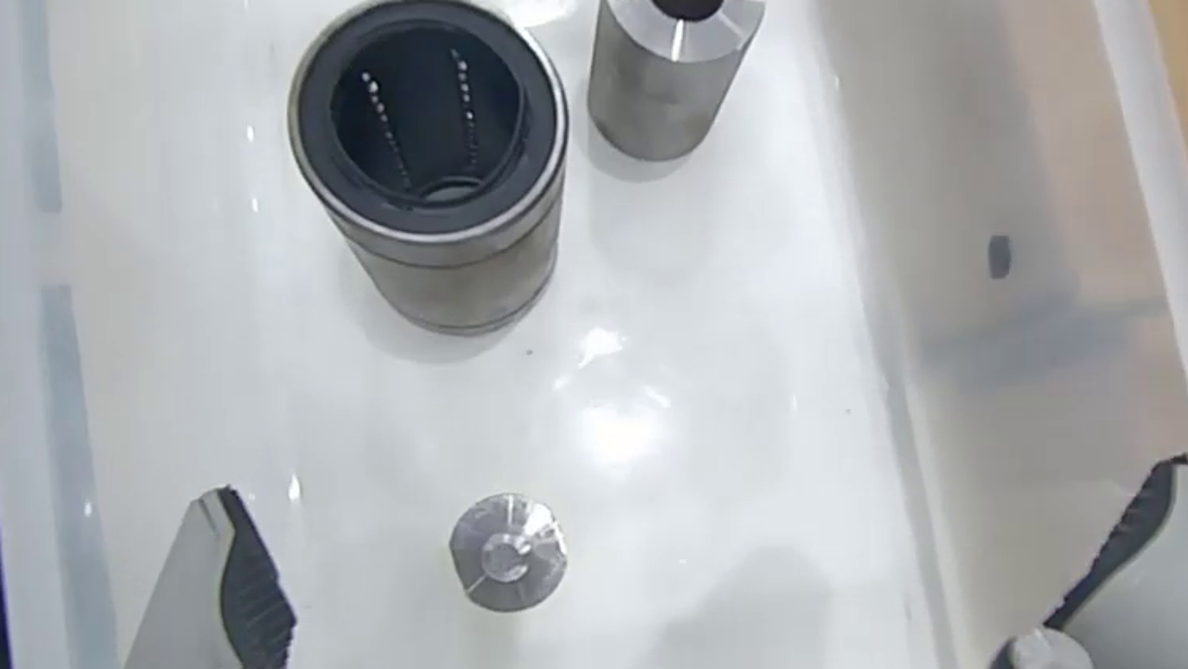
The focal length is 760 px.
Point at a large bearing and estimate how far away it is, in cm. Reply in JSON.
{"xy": [428, 113], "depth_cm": 17.0}
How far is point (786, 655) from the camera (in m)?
0.214
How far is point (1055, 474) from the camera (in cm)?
16.7
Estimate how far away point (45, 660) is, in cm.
10.1
